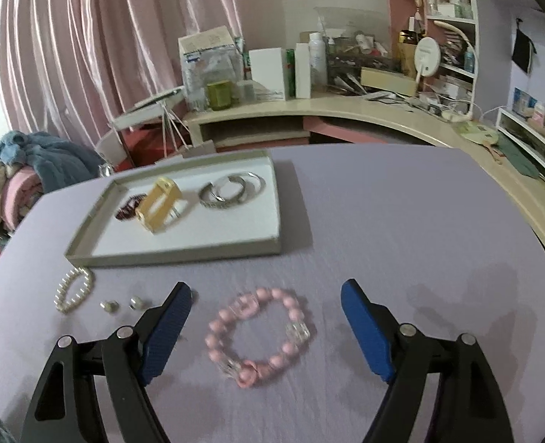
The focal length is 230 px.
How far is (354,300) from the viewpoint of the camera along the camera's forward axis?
9.9cm

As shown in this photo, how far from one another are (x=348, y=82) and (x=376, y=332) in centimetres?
89.9

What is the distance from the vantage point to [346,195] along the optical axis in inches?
11.57

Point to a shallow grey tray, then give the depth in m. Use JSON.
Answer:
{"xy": [177, 255], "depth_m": 0.223}

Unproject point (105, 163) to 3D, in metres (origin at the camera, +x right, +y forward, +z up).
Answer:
(-0.703, 0.777, 0.246)

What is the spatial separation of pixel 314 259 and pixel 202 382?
155mm

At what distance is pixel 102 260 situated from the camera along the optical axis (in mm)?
226

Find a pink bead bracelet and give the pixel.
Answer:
[258,336]

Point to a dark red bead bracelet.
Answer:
[128,208]

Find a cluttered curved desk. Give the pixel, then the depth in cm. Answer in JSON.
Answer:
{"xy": [343, 109], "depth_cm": 61.4}

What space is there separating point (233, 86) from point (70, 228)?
631 millimetres

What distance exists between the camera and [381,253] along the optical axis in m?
0.221

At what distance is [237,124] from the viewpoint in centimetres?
75.5

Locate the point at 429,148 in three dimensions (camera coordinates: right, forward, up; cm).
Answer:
(32.1, 38.0, 14.8)

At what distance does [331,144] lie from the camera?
15.85 inches

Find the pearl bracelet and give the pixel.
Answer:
(73, 289)

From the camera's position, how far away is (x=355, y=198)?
0.943ft

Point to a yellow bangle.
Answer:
(159, 204)

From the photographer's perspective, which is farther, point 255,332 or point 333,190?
point 333,190

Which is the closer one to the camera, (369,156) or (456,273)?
(456,273)

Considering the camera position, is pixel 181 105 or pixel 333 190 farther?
pixel 181 105

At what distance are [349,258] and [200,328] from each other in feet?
0.513

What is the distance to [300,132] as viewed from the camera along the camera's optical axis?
720 millimetres
